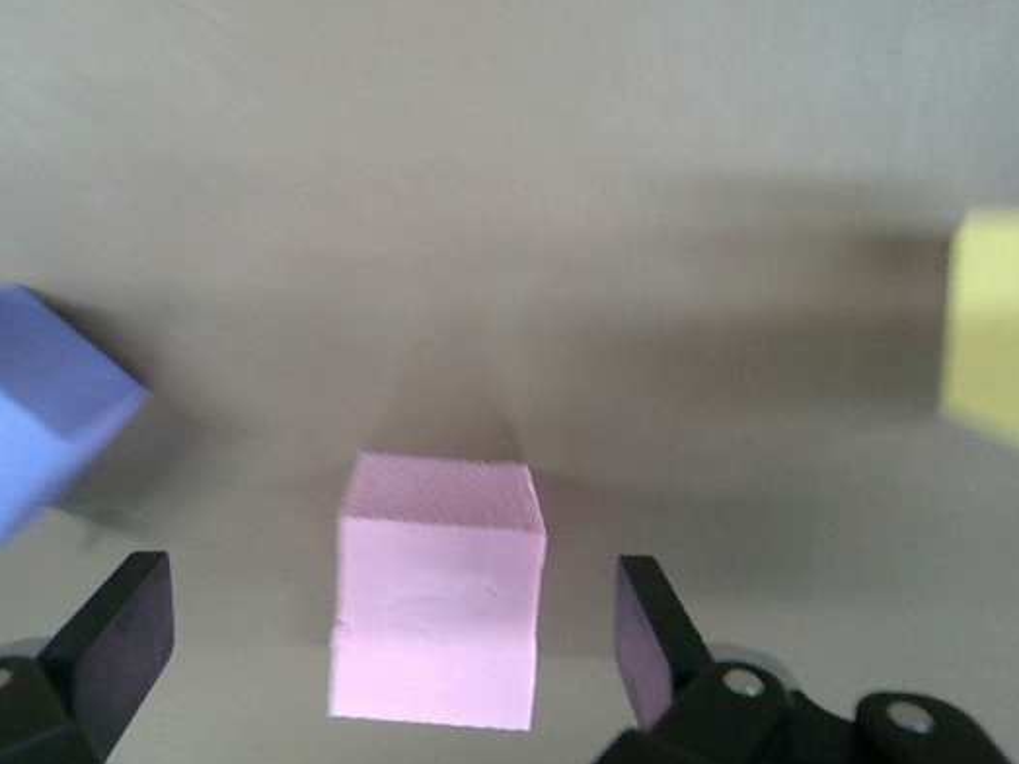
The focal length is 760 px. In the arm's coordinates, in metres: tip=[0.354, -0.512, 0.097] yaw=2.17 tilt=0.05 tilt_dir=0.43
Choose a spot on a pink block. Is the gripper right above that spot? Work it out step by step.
Pink block: pixel (441, 536)
Where the gripper would land: (409, 486)
Error right in the picture ≈ 0.010 m
Error up in the picture ≈ -0.009 m
Picture right, in the arm's axes = (cos(yaw), sin(yaw)) = (cos(2.17), sin(2.17)) = (-0.564, 0.826)
Picture up, in the arm's axes = (-sin(yaw), cos(yaw)) = (-0.826, -0.564)
Move = error right × picture right + error up × picture up = 0.010 × (-0.564, 0.826) + (-0.009) × (-0.826, -0.564) = (0.002, 0.013) m
Goal = tip + move = (0.354, -0.512) + (0.002, 0.013) = (0.356, -0.499) m
Distance to move = √(0.002² + 0.013²) = 0.013 m
Lined up (within 0.02 m)? 0.013 < 0.02, so yes
